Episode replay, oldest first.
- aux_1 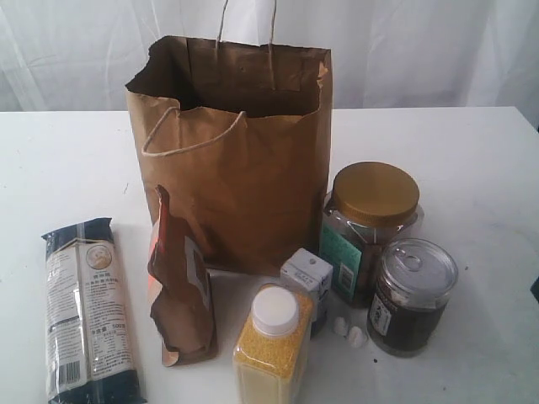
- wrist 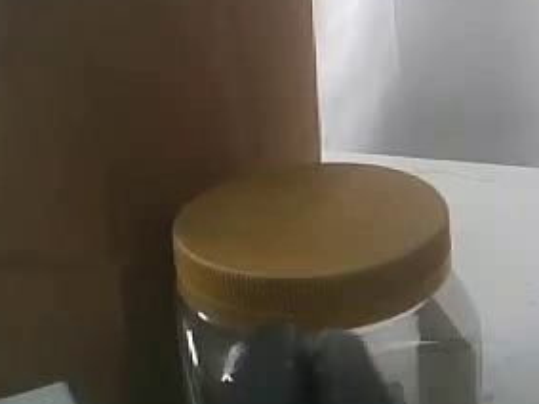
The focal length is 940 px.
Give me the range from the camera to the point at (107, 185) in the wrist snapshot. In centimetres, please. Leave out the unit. 34.6
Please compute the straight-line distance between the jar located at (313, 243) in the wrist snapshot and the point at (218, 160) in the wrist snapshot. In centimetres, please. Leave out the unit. 7.7
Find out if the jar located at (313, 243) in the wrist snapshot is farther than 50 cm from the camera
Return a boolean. False
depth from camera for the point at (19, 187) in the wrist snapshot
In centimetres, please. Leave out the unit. 35.0
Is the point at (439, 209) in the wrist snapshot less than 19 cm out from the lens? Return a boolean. False
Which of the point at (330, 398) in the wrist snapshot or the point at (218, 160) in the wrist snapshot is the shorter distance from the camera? point at (330, 398) in the wrist snapshot
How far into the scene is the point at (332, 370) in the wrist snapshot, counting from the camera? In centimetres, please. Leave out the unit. 10.4
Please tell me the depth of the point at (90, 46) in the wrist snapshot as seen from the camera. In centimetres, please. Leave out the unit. 32.4
